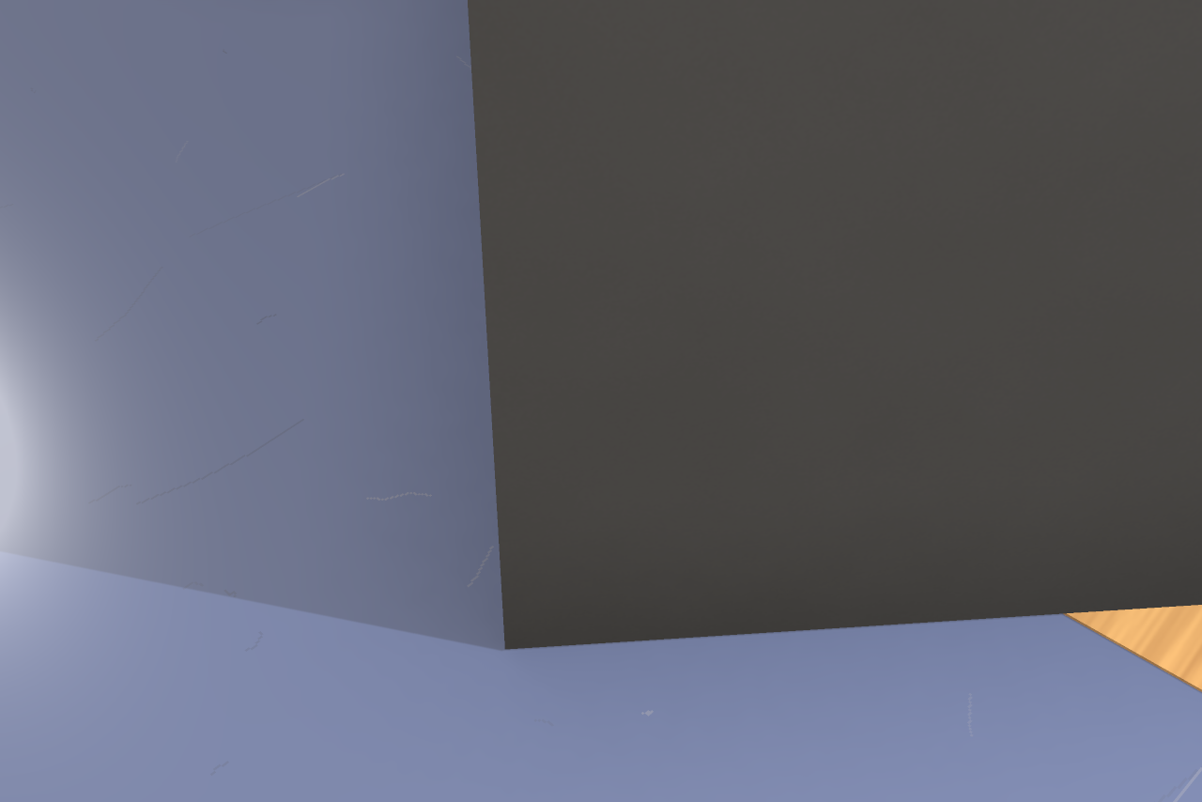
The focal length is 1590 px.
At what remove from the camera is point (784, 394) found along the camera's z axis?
243 millimetres

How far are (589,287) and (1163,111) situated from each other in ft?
0.27

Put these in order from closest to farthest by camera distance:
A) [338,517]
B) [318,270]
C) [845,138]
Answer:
[845,138], [338,517], [318,270]

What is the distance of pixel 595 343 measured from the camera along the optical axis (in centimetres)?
23.2

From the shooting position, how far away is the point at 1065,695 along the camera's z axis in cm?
27.8

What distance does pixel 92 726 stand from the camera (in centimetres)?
27.2

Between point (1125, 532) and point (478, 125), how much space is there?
0.461 feet

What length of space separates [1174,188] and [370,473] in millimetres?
162

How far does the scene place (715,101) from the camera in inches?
8.01

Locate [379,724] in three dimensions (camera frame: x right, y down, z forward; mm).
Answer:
(-38, 56, 273)

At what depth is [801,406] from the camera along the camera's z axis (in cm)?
24.5

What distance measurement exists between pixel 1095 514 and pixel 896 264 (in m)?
0.07

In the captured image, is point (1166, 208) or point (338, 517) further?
point (338, 517)

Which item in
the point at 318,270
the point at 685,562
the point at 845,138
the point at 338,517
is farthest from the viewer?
the point at 318,270

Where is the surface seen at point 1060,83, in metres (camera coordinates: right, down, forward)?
(0.060, -0.041, 0.206)

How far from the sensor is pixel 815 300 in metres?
0.23

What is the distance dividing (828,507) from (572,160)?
0.09 meters

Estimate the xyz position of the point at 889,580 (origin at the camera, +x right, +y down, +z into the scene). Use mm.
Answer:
(51, 32, 279)

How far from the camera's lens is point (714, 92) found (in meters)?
0.20

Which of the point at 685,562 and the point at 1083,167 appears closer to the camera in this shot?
the point at 1083,167

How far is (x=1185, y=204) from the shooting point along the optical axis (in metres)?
0.22

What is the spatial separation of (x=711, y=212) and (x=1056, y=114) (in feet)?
0.15

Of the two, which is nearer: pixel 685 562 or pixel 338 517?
pixel 685 562
